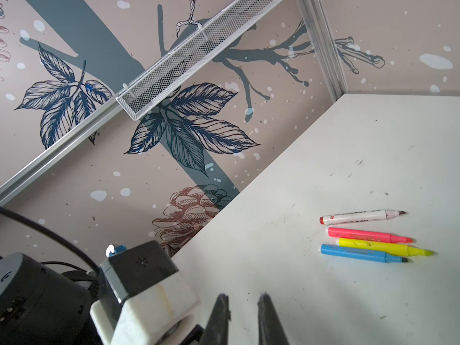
**Would a move to the left bring the gripper in line with the yellow pen seen at <395, 249>?**
Nope.

**Is the blue pen seen at <375, 255> to the gripper's left or to its right?**
Right.

**How far into the scene is the pink pen seen at <336, 233>, counting from the camera?**
14.8 inches.

